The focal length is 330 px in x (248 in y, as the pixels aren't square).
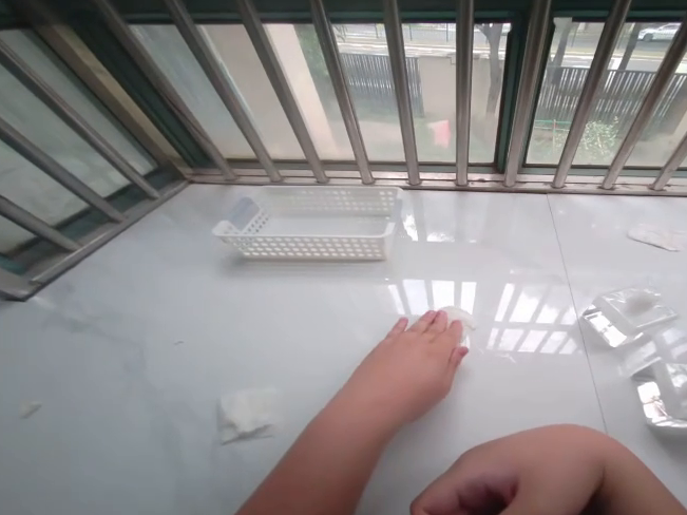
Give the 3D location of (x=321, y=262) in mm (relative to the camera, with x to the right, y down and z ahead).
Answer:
(-27, 11, 559)

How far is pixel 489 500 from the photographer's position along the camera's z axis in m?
0.19

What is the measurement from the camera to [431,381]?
282 mm

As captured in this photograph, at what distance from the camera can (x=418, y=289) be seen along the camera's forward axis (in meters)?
1.05

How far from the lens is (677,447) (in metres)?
0.22

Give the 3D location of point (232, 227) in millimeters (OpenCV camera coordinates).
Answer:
(-156, -60, 593)

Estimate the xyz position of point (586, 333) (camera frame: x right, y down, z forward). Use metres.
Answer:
(0.302, 0.128, 0.337)

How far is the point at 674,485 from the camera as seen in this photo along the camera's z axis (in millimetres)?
207

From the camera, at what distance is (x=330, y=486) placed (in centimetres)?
24.3

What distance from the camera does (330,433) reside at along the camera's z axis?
26.0 cm

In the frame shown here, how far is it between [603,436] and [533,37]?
618 mm

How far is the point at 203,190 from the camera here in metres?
0.83

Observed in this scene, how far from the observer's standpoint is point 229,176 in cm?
82.6
